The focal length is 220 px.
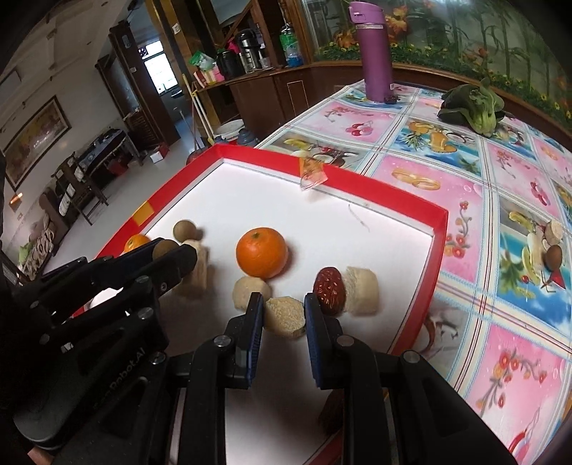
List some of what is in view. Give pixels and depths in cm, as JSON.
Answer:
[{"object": "pale block", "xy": [363, 290], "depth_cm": 10.9}, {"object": "red date", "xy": [329, 290], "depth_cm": 11.9}]

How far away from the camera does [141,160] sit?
280.9 centimetres

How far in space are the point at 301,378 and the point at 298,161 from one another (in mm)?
168

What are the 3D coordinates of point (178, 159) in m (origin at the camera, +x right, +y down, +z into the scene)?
(-1.262, -0.991, 2.312)

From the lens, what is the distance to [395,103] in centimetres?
31.8

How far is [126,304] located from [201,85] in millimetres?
1922

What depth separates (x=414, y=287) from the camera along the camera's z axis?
0.122 metres

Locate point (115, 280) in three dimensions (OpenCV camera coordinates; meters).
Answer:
(-0.103, 0.023, 0.104)

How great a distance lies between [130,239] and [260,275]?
130mm

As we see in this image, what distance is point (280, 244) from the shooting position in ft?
0.440

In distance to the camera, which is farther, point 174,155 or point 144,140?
point 144,140

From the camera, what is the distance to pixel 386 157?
0.702ft

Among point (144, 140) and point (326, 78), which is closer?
point (326, 78)

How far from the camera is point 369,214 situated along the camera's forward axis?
16.5cm

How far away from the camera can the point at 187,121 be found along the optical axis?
306.9 centimetres

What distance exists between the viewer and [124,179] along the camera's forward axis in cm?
263.2

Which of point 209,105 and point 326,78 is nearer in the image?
point 326,78

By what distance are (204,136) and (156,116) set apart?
5.052ft
